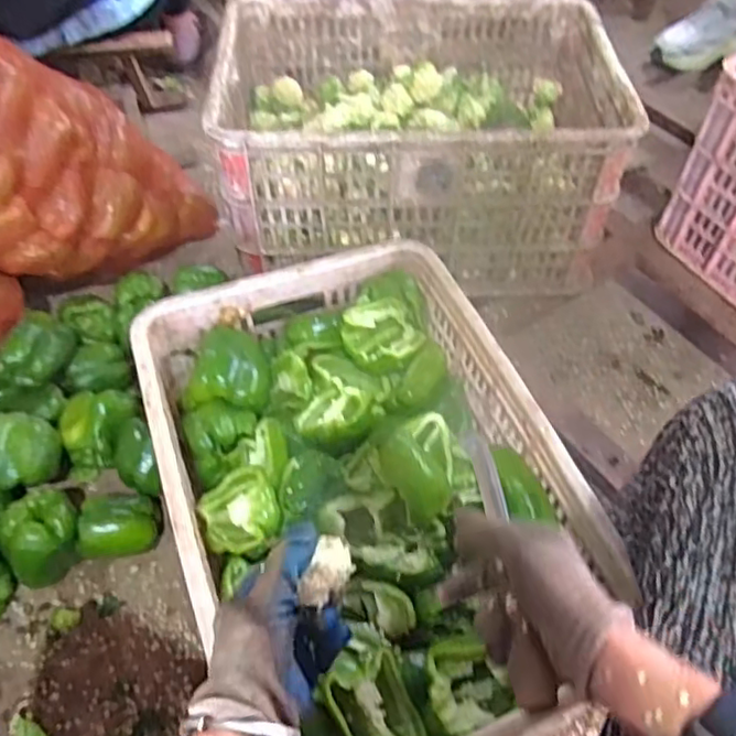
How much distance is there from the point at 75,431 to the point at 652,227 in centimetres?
89.6

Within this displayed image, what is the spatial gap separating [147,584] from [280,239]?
1.521 feet

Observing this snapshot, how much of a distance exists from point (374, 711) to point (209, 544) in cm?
21.9

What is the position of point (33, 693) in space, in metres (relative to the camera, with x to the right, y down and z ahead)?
(-0.370, 0.360, 0.783)

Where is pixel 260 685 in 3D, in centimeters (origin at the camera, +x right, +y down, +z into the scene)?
(-6.2, 18.3, 40.2)

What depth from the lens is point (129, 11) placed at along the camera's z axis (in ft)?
3.54

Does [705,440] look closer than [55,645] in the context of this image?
Yes

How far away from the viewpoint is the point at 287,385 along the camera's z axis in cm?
77.7

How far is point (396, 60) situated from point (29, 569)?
33.41 inches

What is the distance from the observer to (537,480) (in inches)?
26.79

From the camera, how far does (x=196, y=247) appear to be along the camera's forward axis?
1202mm

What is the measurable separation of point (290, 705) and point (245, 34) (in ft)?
2.99

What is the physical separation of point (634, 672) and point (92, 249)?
0.93 m

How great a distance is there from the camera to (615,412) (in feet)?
3.29

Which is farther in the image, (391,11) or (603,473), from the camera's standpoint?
(391,11)

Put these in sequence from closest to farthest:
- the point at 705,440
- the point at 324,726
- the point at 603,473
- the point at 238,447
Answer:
the point at 705,440 < the point at 324,726 < the point at 238,447 < the point at 603,473

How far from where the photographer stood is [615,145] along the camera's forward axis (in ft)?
2.59

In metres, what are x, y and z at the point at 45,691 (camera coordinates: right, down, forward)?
(-0.357, 0.358, 0.784)

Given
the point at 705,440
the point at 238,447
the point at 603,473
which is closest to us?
the point at 705,440

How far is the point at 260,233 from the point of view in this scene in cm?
89.2

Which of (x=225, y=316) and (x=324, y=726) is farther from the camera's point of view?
(x=225, y=316)

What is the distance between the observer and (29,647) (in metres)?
0.81

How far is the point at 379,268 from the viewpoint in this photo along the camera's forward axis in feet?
2.69
